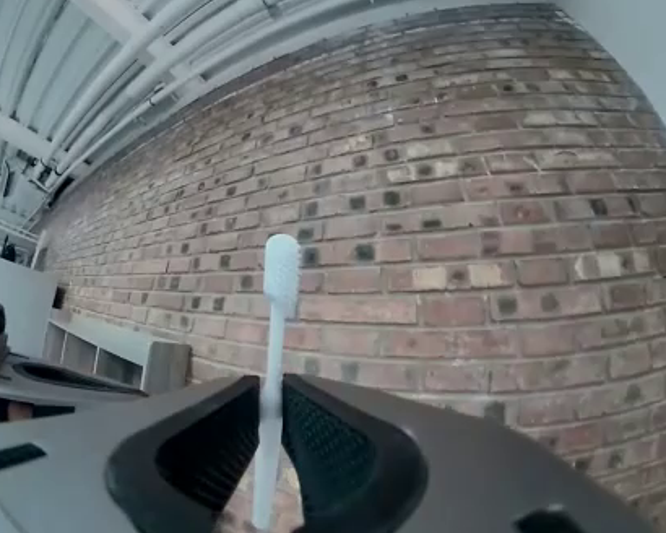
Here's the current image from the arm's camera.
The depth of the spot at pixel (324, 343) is forty-eight centimetres.
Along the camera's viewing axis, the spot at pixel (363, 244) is fifty-two centimetres out.
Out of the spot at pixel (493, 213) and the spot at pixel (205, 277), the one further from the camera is the spot at pixel (205, 277).
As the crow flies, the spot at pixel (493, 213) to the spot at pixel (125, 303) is one hundred twelve centimetres.
